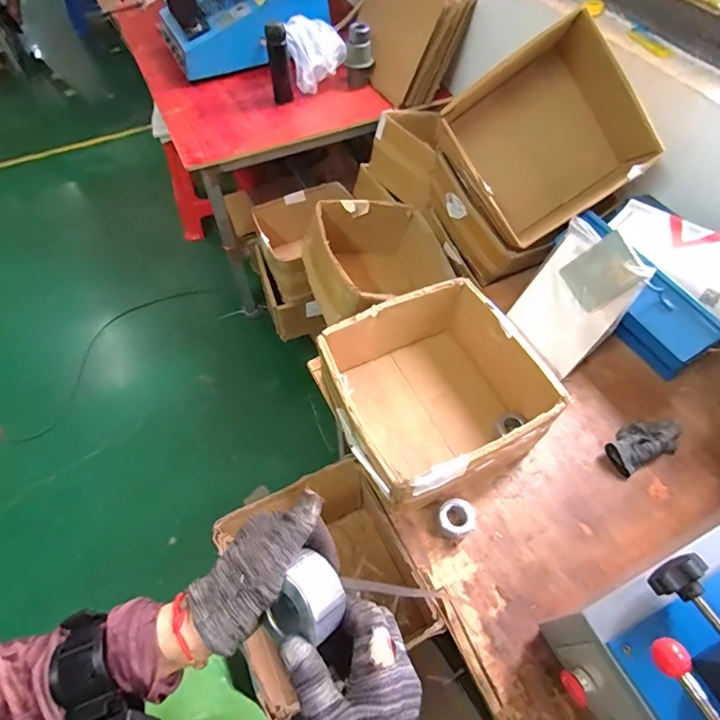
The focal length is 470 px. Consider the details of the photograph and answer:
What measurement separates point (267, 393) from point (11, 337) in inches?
43.59

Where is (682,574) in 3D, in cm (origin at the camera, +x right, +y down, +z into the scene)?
(36.0, 24.0, 52.2)

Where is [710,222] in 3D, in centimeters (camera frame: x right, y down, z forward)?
(72.0, -28.2, 96.0)

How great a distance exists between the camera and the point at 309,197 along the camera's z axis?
154.9cm

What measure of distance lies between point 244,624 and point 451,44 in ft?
5.052

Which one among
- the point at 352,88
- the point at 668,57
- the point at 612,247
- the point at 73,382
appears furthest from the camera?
the point at 73,382

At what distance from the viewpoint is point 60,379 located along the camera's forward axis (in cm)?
175.4

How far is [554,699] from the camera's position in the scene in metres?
0.666

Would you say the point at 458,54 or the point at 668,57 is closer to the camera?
the point at 668,57

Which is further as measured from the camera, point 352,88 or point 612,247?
point 352,88

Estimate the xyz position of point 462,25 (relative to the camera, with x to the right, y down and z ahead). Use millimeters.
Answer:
(288, -941, 1315)

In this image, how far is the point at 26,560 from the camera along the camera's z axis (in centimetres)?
135.6

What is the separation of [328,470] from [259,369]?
939 mm

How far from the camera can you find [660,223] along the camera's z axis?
94.0 centimetres

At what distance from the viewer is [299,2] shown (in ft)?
5.009

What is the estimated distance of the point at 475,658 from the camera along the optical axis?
705mm

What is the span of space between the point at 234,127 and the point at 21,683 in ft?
4.916

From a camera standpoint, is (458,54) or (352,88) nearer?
(458,54)

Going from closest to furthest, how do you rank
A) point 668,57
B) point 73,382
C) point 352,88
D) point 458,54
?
point 668,57, point 458,54, point 352,88, point 73,382

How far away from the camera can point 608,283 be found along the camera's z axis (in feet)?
2.846

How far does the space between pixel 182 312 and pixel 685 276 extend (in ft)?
5.587

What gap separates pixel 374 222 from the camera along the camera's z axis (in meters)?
1.288

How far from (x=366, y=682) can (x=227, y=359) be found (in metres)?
1.583
